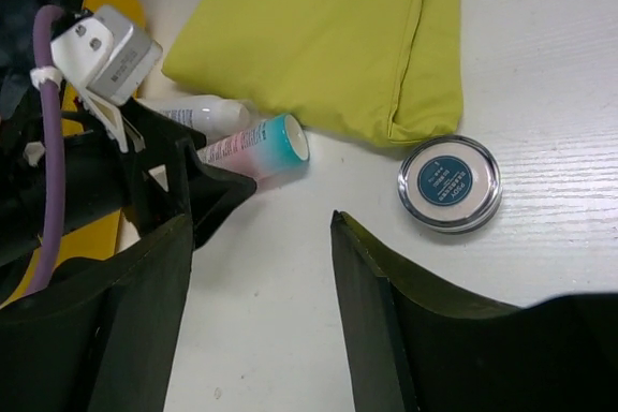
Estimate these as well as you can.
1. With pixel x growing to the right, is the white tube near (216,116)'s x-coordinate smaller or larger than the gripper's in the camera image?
smaller
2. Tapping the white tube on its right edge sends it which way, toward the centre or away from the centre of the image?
away from the centre
